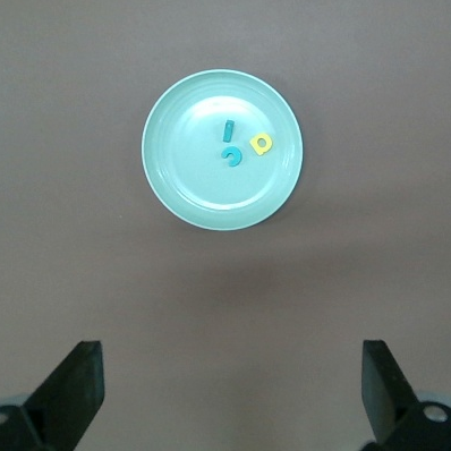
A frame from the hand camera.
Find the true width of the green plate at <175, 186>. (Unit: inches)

7.8 inches or so.

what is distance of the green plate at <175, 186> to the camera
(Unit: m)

0.559 meters.

